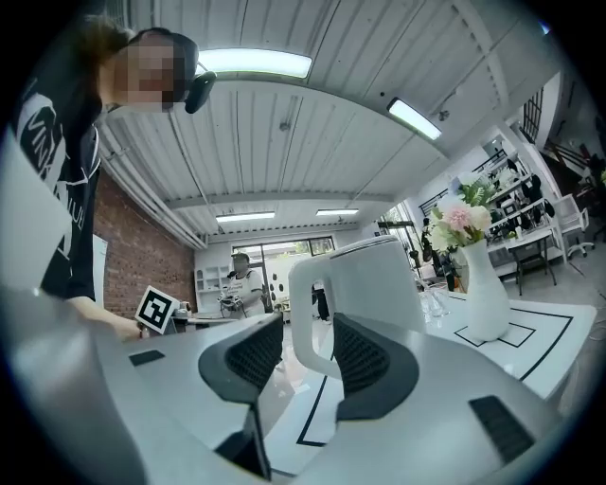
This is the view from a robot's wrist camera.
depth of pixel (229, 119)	4.2 ft
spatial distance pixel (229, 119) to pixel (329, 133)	4.4 ft
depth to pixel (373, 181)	10.0 ft
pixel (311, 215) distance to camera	13.7 ft
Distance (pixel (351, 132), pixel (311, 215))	8.5 ft
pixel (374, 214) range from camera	14.3 ft
